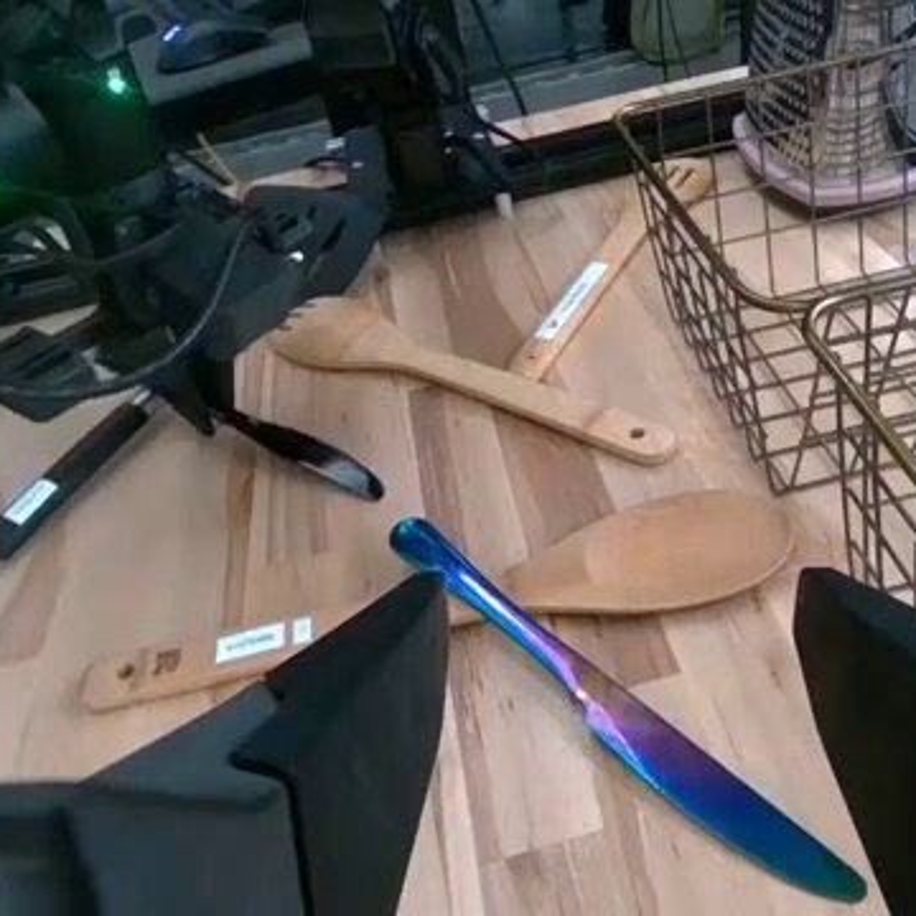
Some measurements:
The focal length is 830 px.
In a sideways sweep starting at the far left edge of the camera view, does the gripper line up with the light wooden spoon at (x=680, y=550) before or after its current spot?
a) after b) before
a
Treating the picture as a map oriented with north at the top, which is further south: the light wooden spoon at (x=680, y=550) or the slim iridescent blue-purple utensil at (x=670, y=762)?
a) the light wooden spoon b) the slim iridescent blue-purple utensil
b
